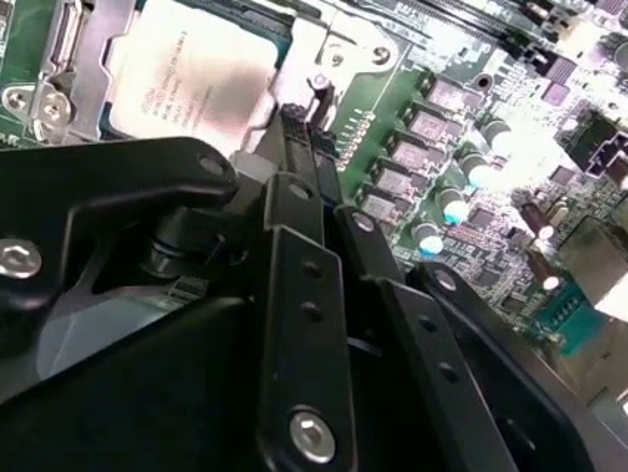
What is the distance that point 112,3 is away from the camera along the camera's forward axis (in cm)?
14.6

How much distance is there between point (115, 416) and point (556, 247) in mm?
182

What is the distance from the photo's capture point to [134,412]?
0.064 meters

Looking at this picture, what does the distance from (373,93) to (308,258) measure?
0.305 ft

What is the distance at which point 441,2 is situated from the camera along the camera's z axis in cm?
15.8

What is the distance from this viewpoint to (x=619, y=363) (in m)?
0.207

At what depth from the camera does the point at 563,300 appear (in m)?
0.222

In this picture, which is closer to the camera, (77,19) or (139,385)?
(139,385)

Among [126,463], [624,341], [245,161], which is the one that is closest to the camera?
[126,463]

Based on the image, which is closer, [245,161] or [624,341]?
[245,161]

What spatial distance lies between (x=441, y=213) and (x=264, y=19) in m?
0.083

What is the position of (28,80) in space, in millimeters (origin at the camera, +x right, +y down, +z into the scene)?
(-85, -46, 163)

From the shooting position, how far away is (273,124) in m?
0.155

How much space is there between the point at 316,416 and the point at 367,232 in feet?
0.197

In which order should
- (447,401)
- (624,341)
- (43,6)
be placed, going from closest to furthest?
(447,401)
(43,6)
(624,341)

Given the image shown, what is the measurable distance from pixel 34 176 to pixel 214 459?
4.7 centimetres

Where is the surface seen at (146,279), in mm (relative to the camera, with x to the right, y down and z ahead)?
(-30, 8, 105)

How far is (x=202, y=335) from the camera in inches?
3.10

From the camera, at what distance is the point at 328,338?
80 millimetres

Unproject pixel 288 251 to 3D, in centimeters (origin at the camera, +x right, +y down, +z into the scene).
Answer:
(-0.4, 0.2, 9.3)

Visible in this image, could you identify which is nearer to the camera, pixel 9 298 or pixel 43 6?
pixel 9 298

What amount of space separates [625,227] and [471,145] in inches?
2.24

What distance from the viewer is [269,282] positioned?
0.280 feet
